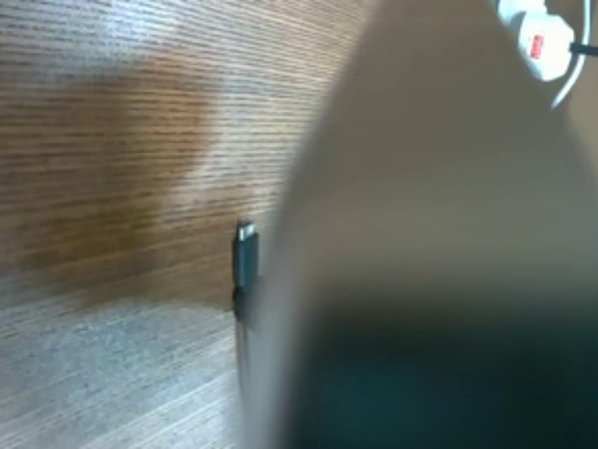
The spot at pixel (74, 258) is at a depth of 22.8 cm.
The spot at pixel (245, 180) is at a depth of 29.2 cm.
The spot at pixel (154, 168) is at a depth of 24.4 cm.
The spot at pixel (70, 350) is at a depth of 23.8 cm.
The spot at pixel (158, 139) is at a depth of 24.1 cm.
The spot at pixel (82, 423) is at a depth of 25.4 cm.
